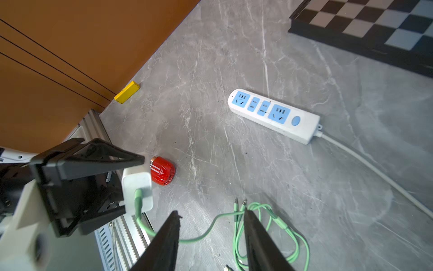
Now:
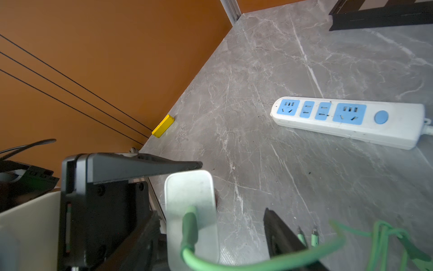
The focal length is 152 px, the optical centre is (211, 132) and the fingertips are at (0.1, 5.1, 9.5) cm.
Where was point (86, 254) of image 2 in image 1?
[71, 211]
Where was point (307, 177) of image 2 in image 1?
[244, 156]
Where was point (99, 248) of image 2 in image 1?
[78, 206]
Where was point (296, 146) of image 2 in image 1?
[241, 131]
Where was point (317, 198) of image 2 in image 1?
[246, 171]
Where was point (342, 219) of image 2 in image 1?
[258, 185]
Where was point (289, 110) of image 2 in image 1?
[241, 102]
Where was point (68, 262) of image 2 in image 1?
[58, 217]
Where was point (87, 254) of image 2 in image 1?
[71, 211]
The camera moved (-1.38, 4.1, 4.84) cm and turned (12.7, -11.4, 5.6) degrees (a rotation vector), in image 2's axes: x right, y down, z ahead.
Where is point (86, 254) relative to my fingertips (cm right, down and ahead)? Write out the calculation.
Match in image 1: (71, 211)
Lens distortion: small
Corrected for the turn = (71, 211) rotated by (-12.7, 11.4, -5.6) degrees = (112, 256)
Shift in x = 112 - 86 = 26 px
Pixels from centre = 112 - 211 = -99 px
Depth = (focal length * move right - pixels from centre * move ahead) / shift = (152 * (-1.38) - (-99) * 4.84) / 26 = (-209.76 - (-479.16)) / 26 = 269.4 / 26 = 10.4 cm
Right of the camera ≈ -8.6 cm
Down from the camera ≈ 7.8 cm
Offset = (right, down, depth) - fingertips = (-8.6, 7.8, 10.4) - (0.1, 5.1, 9.5) = (-8.7, 2.7, 0.9) cm
Is that point where the fingertips would close? no
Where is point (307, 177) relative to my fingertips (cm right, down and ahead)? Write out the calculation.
Match in image 1: (244, 156)
Lens distortion: small
Corrected for the turn = (244, 156) rotated by (-12.7, 11.4, -5.6) degrees = (285, 190)
Shift in x = 285 - 307 = -22 px
Pixels from centre = 285 - 211 = 74 px
Depth = (focal length * move right - pixels from centre * move ahead) / shift = (152 * (-1.38) - 74 * 4.84) / (-22) = (-209.76 - 358.16) / (-22) = -567.92 / (-22) = 25.8 cm
Right of the camera ≈ 16.3 cm
Down from the camera ≈ 7.1 cm
Offset = (right, down, depth) - fingertips = (16.3, 7.1, 25.8) - (0.1, 5.1, 9.5) = (16.2, 2.0, 16.3) cm
Is that point where the fingertips would close? no
